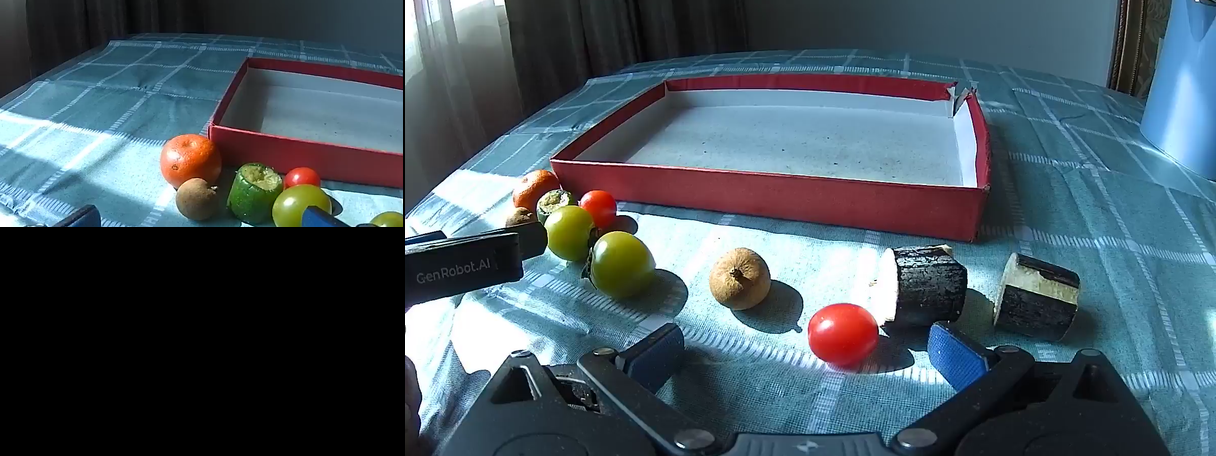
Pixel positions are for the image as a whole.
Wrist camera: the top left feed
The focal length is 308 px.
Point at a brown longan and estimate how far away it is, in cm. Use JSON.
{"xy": [198, 199], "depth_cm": 18.5}
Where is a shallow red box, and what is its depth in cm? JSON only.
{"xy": [366, 158], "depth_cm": 20.1}
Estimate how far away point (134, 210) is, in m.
0.200
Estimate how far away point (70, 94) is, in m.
0.387
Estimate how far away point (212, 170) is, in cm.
20.9
